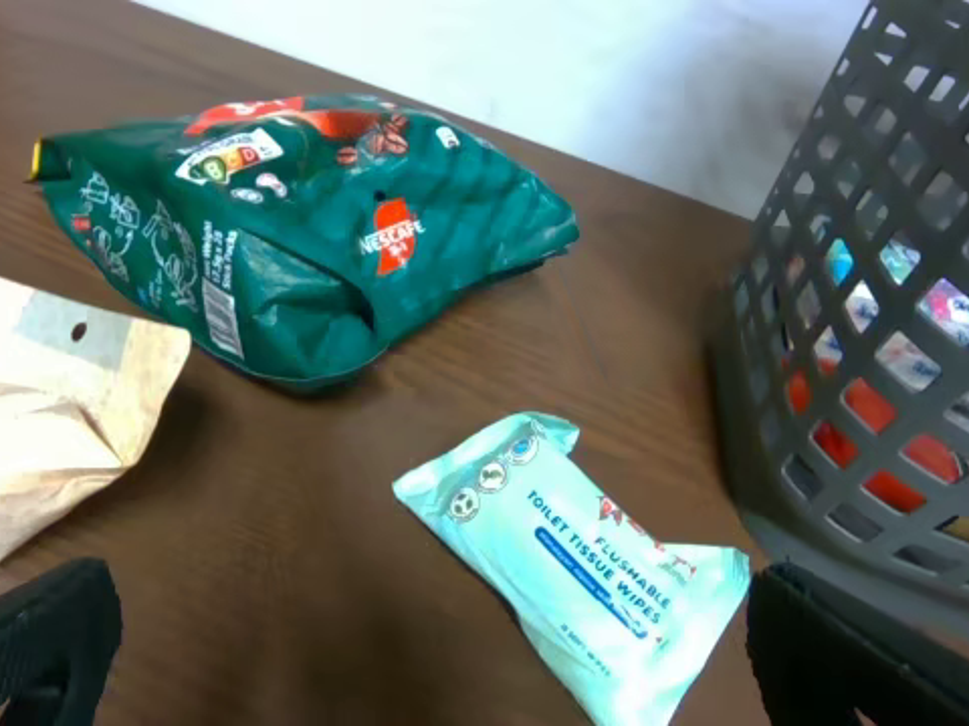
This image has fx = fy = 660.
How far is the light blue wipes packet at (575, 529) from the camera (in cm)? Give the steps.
Actual span: about 11.6 cm
Edges: (486, 427), (698, 671)
Span in pixels = sqrt((698 - 486)^2 + (671 - 427)^2) = 323 px
Distance = focal length * actual span / span in pixels = 660 * 11.6 / 323 = 23.7 cm
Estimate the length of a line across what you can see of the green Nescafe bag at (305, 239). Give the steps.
Actual span: about 22.9 cm
Edges: (108, 276), (555, 194)
Span in pixels = sqrt((555 - 108)^2 + (276 - 194)^2) = 454 px
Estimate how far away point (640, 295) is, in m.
0.450
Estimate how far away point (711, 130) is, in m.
0.559
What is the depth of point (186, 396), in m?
0.288
